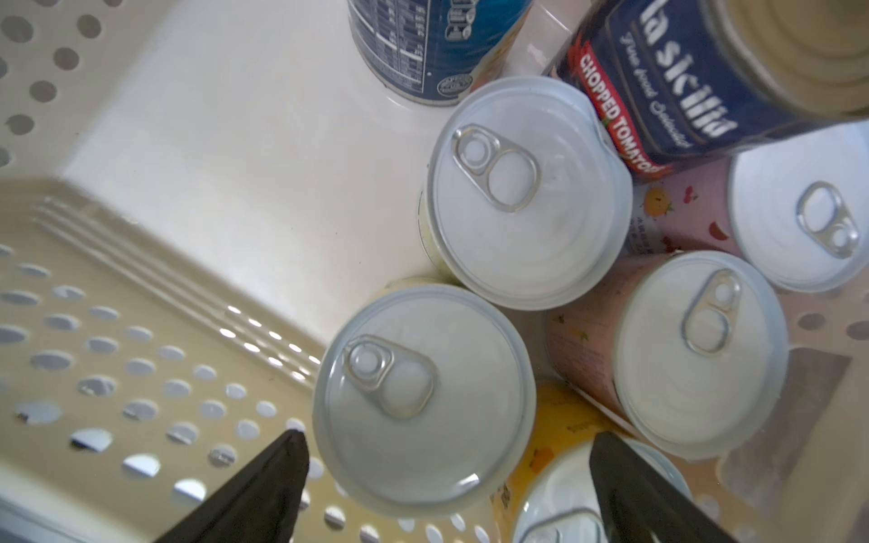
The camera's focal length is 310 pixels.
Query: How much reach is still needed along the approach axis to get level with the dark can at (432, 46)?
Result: 79 millimeters
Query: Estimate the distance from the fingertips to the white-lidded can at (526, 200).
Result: 81 millimeters
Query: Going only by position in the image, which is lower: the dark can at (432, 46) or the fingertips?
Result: the fingertips
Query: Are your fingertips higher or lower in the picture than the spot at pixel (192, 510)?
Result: higher
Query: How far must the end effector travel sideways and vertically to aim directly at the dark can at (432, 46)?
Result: left by 5 millimeters, up by 108 millimeters
